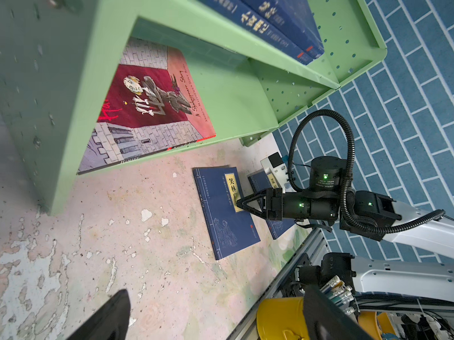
- Image question: is the back book at (229, 222) up or down from the red book at (154, 117)?
= down
- The back book at (229, 222) is the goal; which way does the red book at (154, 117) move relative to the camera: farther or closer?
= farther
- For the red book at (154, 117), the stationary target, which direction must the back book at (229, 222) be moved horizontally in the image?
= left
